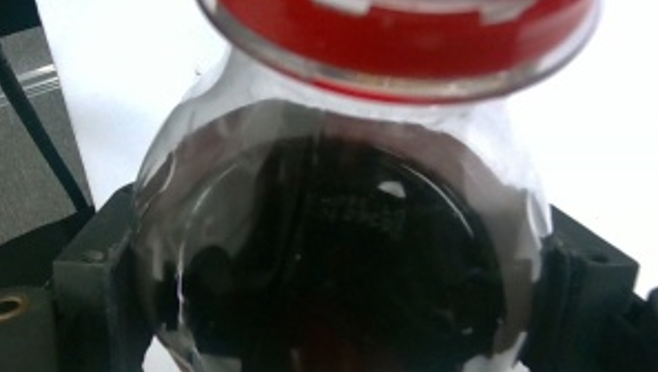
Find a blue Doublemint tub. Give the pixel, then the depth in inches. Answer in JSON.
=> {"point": null, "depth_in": null}
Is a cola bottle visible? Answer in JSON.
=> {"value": true}
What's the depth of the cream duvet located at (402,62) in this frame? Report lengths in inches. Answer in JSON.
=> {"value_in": null}
